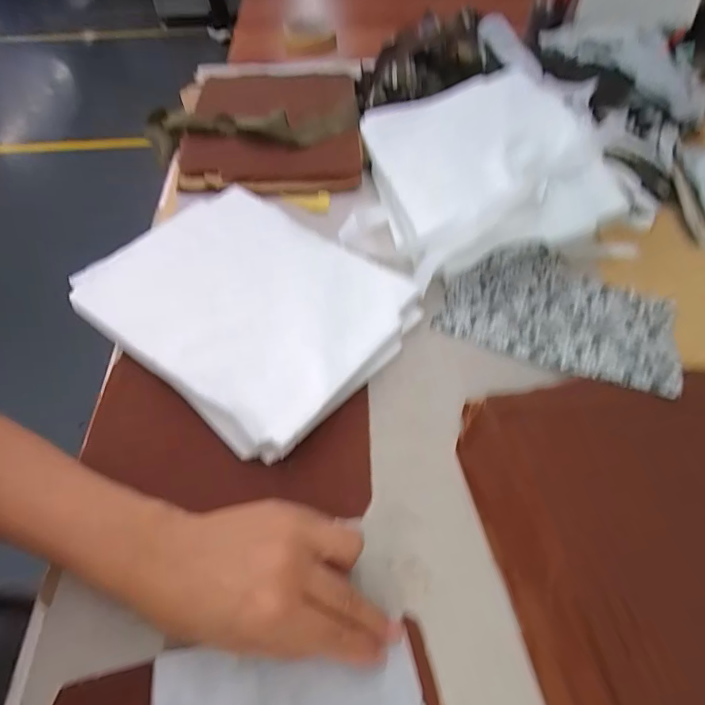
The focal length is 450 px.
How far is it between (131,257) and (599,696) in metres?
0.473

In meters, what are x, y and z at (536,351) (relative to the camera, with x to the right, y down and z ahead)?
(0.159, -0.001, 0.387)

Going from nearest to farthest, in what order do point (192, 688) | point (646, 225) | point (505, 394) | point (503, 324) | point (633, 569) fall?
point (192, 688) → point (633, 569) → point (505, 394) → point (503, 324) → point (646, 225)

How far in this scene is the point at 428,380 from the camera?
37.2 cm

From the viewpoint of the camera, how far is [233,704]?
23.7 centimetres

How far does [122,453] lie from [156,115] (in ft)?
1.486

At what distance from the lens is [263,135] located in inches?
21.32

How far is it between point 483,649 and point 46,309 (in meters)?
2.276

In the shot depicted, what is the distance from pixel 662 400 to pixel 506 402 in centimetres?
11.6

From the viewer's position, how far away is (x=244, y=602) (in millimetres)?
221

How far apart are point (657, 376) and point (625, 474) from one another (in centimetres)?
9.9

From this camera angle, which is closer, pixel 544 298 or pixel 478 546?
pixel 478 546

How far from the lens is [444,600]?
0.945 feet

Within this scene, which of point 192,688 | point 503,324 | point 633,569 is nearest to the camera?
point 192,688

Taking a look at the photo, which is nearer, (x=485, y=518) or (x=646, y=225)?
(x=485, y=518)

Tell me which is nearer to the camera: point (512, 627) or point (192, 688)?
point (192, 688)

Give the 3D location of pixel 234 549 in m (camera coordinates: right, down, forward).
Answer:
(-0.062, 0.105, 0.237)

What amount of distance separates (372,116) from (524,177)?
21.3 centimetres

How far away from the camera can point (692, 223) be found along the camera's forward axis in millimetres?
483

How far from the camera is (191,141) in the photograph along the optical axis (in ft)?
1.801

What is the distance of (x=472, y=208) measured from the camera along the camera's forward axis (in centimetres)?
41.3

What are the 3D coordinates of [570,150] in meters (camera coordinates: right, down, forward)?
(0.215, -0.199, 0.441)

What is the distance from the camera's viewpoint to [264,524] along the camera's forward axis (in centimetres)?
25.1
